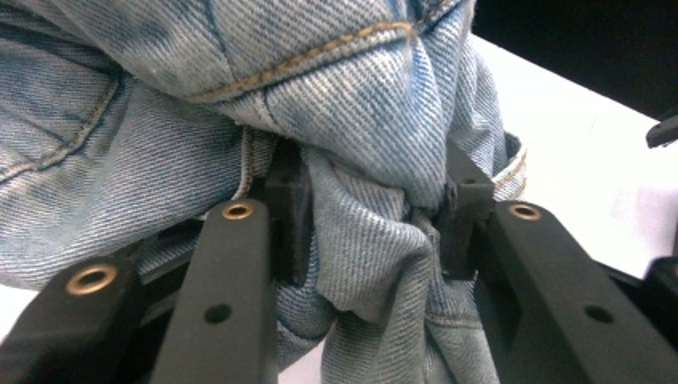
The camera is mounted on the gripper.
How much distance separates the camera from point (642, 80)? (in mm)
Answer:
Somewhere near 439 millimeters.
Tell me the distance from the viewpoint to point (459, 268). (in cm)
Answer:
About 9 centimeters from the camera.
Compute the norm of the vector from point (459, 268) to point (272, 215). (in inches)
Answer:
Roughly 2 inches.
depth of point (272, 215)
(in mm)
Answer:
That's 82 millimeters.
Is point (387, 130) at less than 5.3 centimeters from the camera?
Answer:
No
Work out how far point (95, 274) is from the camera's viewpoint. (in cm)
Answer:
I'd say 6 centimeters.
